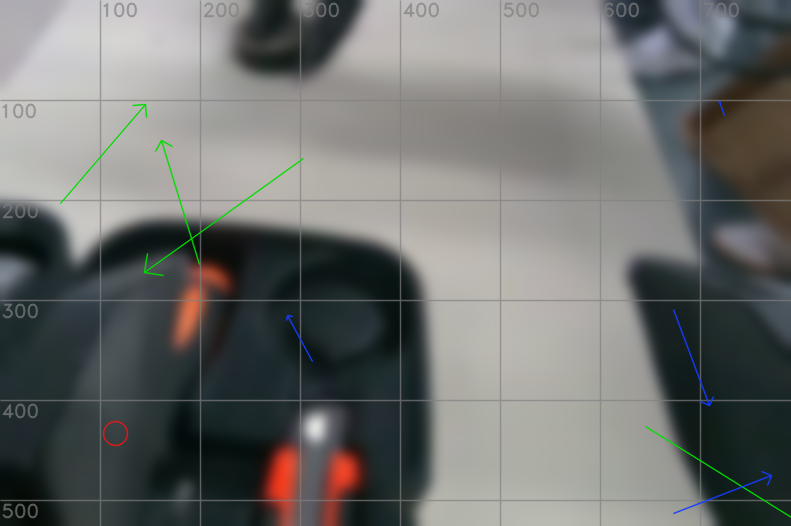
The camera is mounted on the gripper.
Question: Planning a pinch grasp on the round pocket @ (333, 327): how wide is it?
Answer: Edge to edge, the round pocket @ (333, 327) spans 55 mm.

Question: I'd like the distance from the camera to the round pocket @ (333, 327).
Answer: The round pocket @ (333, 327) sits 252 mm from the camera.

